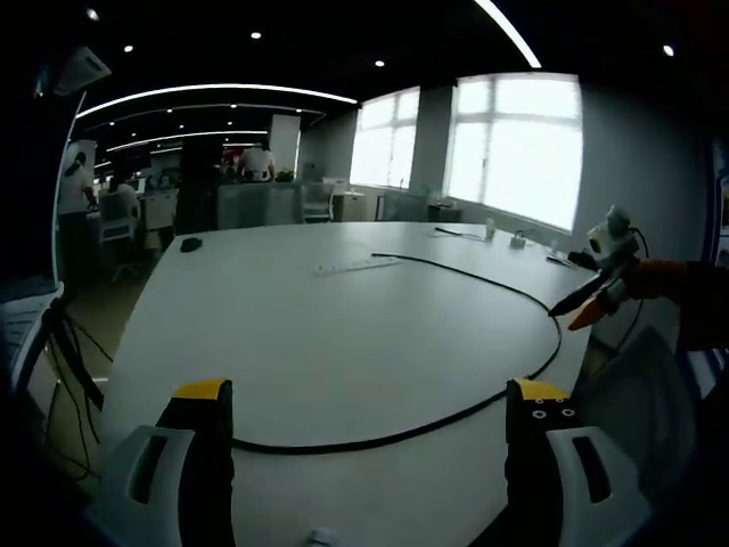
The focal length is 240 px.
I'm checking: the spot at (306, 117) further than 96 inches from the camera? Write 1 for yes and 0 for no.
1
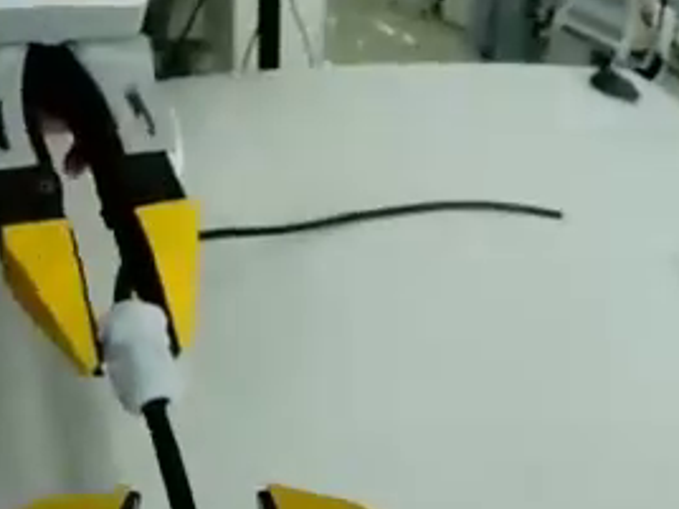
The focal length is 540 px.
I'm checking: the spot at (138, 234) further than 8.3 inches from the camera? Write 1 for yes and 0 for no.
0
